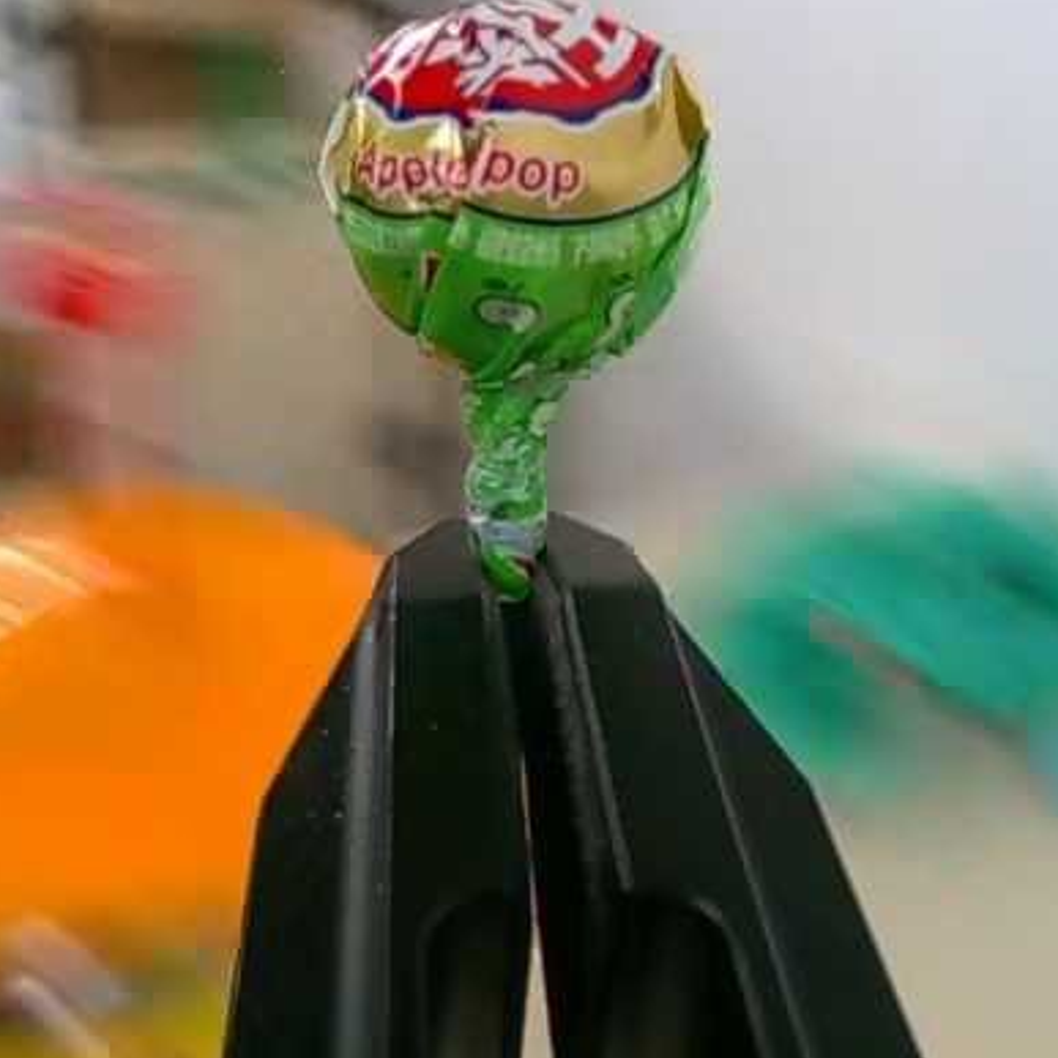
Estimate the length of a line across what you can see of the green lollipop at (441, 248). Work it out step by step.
Physical size: about 2.8 cm
Endpoints: (323, 189), (634, 344)
Size in pixels = sqrt((634 - 323)^2 + (344 - 189)^2) = 347 px
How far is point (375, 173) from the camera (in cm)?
8.3
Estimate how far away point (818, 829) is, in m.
0.063
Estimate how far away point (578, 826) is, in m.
0.062
